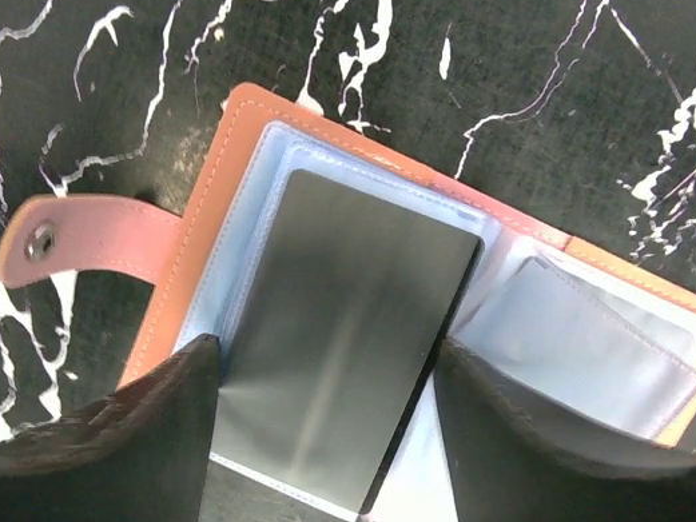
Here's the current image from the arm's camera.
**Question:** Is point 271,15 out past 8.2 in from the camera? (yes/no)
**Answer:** no

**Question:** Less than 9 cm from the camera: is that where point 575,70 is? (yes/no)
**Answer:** no

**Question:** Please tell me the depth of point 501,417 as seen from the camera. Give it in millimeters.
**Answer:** Measured from the camera, point 501,417 is 91 mm away.

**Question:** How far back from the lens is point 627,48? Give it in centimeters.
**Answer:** The depth of point 627,48 is 14.4 cm.

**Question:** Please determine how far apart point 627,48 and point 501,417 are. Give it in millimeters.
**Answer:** Taking depth into account, point 627,48 and point 501,417 are 111 mm apart.

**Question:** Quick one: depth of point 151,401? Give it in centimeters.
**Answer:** From the lens, point 151,401 is about 9.6 cm away.

